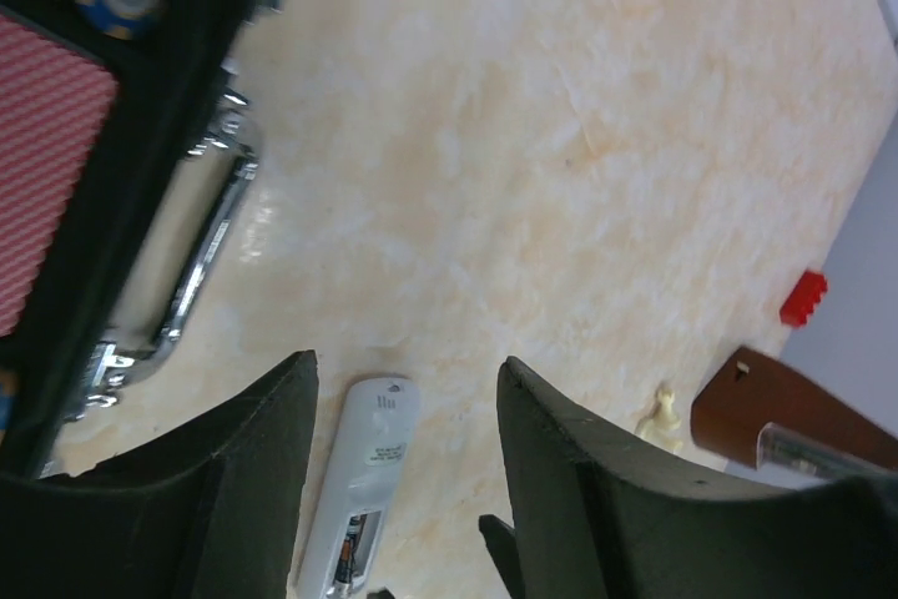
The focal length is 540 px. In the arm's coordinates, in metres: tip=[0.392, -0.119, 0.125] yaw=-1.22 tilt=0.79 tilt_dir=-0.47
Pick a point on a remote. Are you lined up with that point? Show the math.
Remote: at (364, 474)
Where the gripper would land if it went straight down: (252, 271)
Gap right in the picture ~ 0.044 m
Gap up in the picture ~ -0.117 m
Picture right, in the arm's axes = (cos(yaw), sin(yaw)) = (cos(-1.22), sin(-1.22)) = (0.344, -0.939)
Picture up, in the arm's axes = (-sin(yaw), cos(yaw)) = (0.939, 0.344)
Move = gap right * picture right + gap up * picture up = 0.044 * (0.344, -0.939) + (-0.117) * (0.939, 0.344) = (-0.095, -0.082) m
New position = tip + move = (0.392, -0.119) + (-0.095, -0.082) = (0.297, -0.201) m
Length of the move = sqrt((-0.095)**2 + (-0.082)**2) = 0.125 m
Lined up (within 0.02 m)? 0.125 >= 0.02, so no
